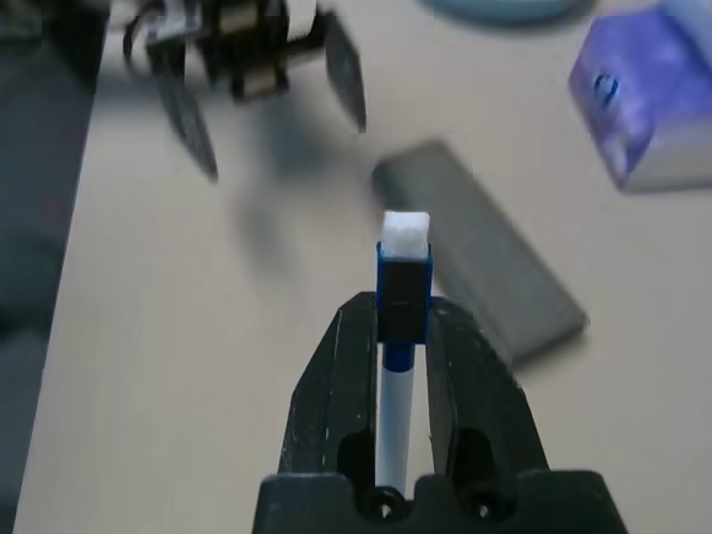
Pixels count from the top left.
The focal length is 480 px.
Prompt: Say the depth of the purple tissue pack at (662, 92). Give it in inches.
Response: Approximately 12.3 in

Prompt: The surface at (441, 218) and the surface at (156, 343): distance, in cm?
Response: Approximately 18.0 cm

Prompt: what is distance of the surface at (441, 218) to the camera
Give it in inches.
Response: Approximately 11.5 in

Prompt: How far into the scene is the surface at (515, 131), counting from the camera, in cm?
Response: Approximately 36.9 cm

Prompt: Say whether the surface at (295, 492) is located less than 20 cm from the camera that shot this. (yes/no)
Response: Yes

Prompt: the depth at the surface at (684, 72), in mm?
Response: Approximately 313 mm

